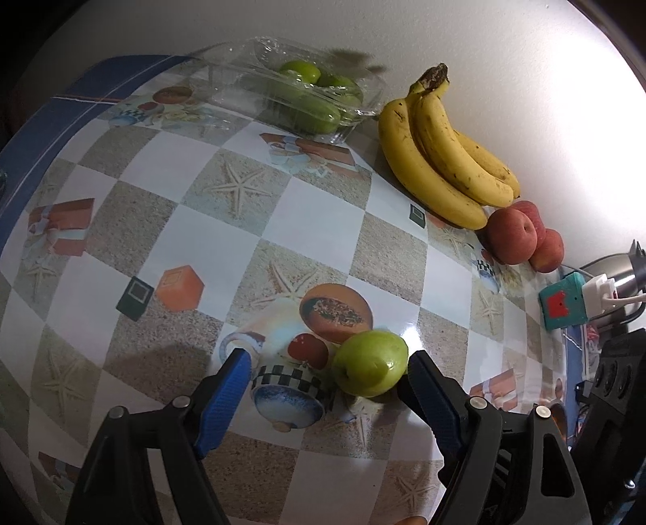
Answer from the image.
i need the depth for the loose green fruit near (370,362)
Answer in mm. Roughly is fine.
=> 127
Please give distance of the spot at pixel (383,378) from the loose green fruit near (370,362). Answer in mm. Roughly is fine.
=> 12
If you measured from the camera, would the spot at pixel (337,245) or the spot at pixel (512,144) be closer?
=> spot at pixel (337,245)
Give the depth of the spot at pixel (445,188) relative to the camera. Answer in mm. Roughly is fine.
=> 220
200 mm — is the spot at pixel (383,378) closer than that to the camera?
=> yep
